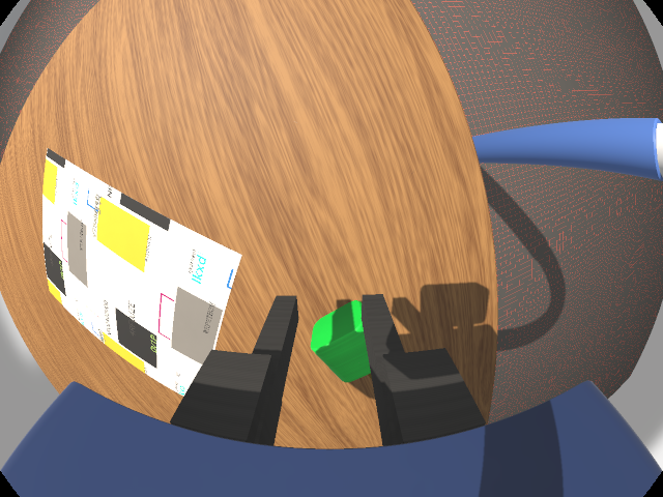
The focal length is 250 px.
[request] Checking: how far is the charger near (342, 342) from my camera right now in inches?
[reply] 5.5 in.
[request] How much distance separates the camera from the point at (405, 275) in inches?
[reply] 6.5 in.
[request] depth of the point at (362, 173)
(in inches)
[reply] 5.7 in.
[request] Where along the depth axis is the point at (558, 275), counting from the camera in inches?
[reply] 39.9 in.
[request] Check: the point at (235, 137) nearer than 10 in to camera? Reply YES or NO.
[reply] YES.
